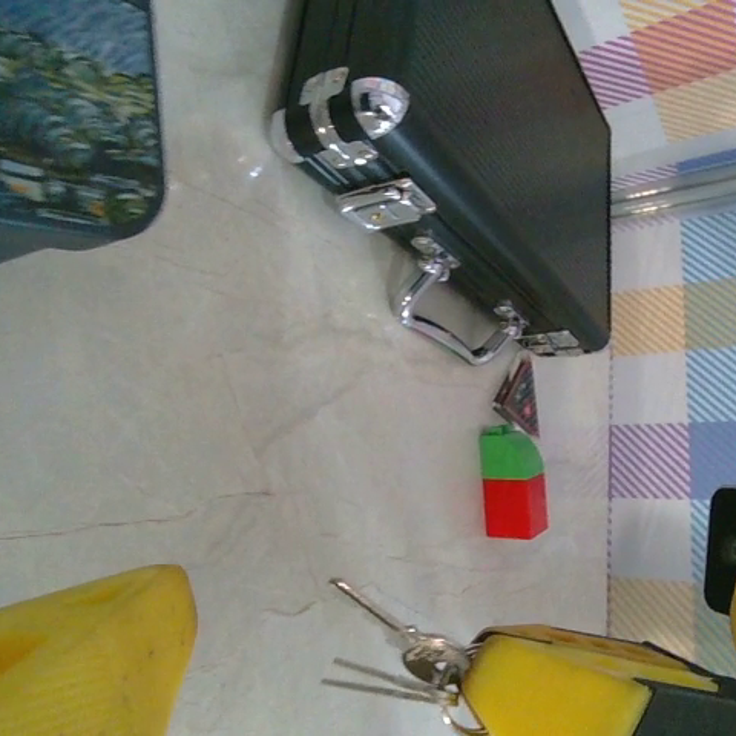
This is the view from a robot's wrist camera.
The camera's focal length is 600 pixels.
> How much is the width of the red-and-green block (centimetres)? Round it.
Around 4 cm.
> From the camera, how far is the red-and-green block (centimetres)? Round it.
Around 39 cm.
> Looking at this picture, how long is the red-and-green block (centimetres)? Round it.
Around 7 cm.
